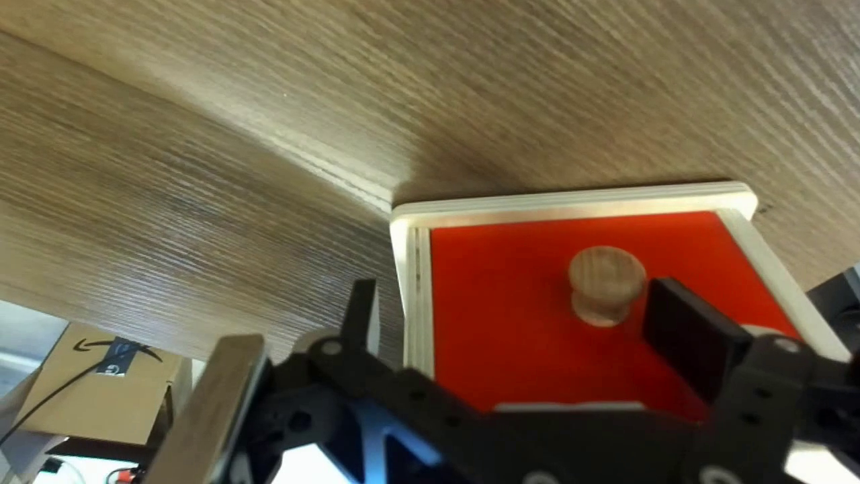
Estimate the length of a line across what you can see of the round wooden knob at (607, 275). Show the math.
Actual size ≈ 2.8 cm
Endpoints: (579, 319), (624, 250)
Apparent size = sqrt((624 - 579)^2 + (319 - 250)^2) = 82 px
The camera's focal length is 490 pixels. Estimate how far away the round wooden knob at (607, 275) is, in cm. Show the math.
Depth = focal length * actual size / apparent size = 490 * 2.8 / 82 = 16.7 cm
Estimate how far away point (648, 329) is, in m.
0.16
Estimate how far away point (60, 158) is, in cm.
20.3
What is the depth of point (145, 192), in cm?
21.4
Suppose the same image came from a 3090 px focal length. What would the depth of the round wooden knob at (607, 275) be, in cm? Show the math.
Depth = focal length * actual size / apparent size = 3090 * 2.8 / 82 = 105.5 cm
